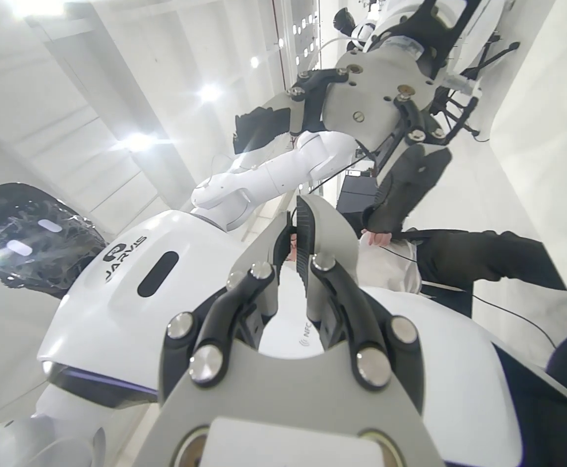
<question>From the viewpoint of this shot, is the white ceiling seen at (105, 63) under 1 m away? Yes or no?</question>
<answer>No.</answer>
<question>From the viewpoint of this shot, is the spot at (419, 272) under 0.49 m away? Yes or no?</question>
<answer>No.</answer>
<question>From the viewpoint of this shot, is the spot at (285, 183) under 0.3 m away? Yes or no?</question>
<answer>No.</answer>
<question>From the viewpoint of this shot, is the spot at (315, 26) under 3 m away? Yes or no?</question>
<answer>No.</answer>
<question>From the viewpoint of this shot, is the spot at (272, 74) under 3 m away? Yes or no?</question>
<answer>No.</answer>
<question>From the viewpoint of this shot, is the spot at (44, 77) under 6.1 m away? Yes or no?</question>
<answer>Yes.</answer>
